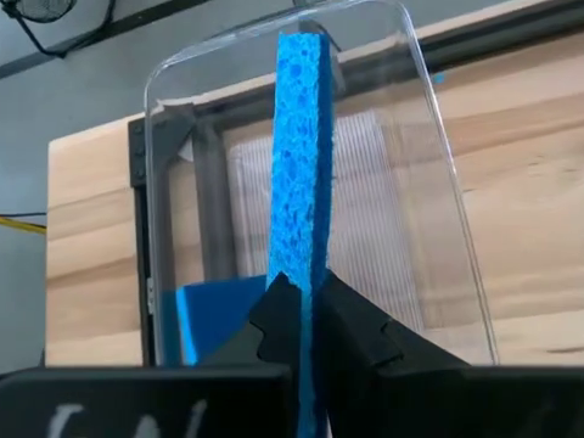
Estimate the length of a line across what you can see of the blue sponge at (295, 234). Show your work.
Real span: about 1.4 cm
Edges: (270, 234), (327, 236)
Span in the image = sqrt((327 - 270)^2 + (236 - 234)^2) = 57 px
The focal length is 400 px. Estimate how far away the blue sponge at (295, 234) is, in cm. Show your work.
Distance from the camera = focal length * real span / span in the image = 400 * 1.4 / 57 = 9.8 cm
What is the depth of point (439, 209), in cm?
27.3
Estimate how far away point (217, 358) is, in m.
0.06
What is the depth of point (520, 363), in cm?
24.1
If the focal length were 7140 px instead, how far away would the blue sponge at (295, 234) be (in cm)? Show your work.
Distance from the camera = focal length * real span / span in the image = 7140 * 1.4 / 57 = 175.4 cm
